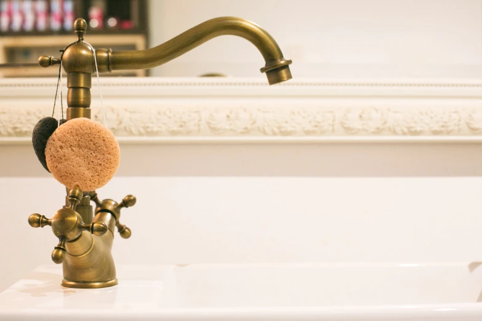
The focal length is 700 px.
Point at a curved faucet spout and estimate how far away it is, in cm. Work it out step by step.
Location: (202, 36)
Edge pixels: (110, 53), (276, 45)
Span in the image = √((276 − 110)² + (53 − 45)²) = 166 px
Actual span ≈ 17.9 cm
Depth = focal length × actual span / span in the image = 700 × 17.9 / 166 = 75.5 cm
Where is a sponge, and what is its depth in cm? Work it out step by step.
Location: (82, 154)
Edge pixels: (47, 142), (118, 166)
Span in the image = √((118 − 47)² + (166 − 142)²) = 75 px
Actual span ≈ 7.4 cm
Depth = focal length × actual span / span in the image = 700 × 7.4 / 75 = 69.1 cm
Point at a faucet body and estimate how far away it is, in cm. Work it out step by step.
Location: (78, 208)
Edge pixels: (54, 260), (207, 20)
Span in the image = √((207 − 54)² + (260 − 20)²) = 285 px
Actual span ≈ 30.2 cm
Depth = focal length × actual span / span in the image = 700 × 30.2 / 285 = 74.2 cm
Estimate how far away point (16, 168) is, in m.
0.945
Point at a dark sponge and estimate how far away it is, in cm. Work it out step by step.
Location: (44, 137)
Edge pixels: (40, 163), (48, 117)
Span in the image = √((48 − 40)² + (163 − 117)²) = 47 px
Actual span ≈ 4.7 cm
Depth = focal length × actual span / span in the image = 700 × 4.7 / 47 = 70.0 cm
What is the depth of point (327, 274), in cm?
85.8
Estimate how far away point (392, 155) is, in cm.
98.1
